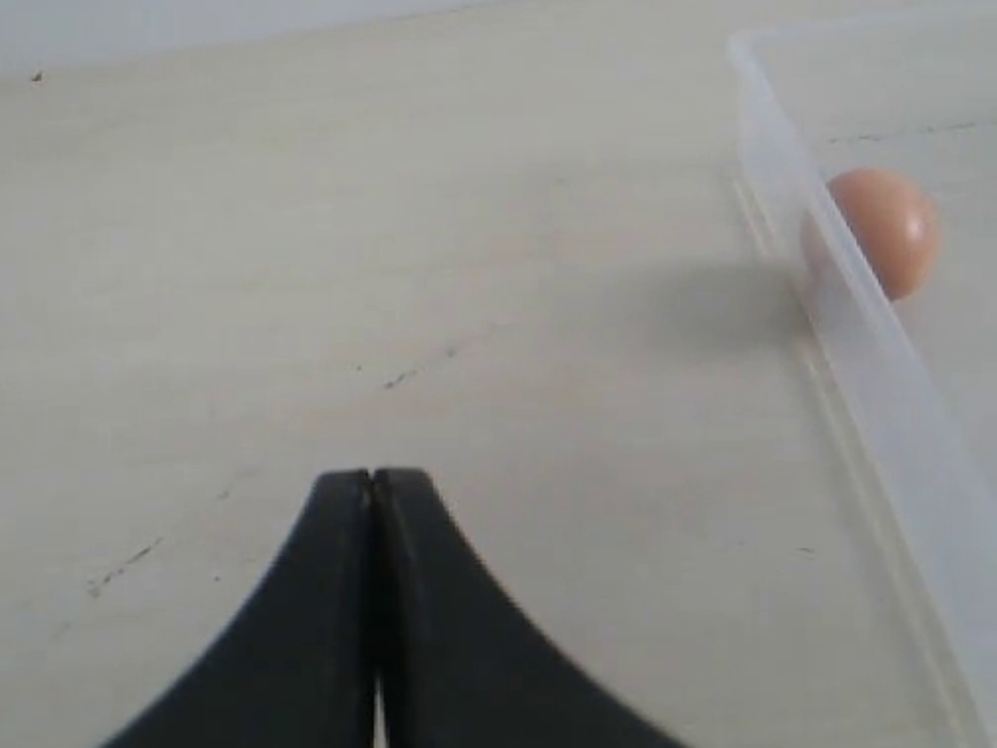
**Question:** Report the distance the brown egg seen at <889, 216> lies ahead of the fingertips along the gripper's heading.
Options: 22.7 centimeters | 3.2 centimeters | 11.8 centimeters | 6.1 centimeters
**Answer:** 22.7 centimeters

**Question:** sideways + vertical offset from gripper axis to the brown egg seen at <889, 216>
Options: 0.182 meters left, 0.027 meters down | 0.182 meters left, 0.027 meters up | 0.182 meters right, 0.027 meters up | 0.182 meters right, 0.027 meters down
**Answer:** 0.182 meters right, 0.027 meters down

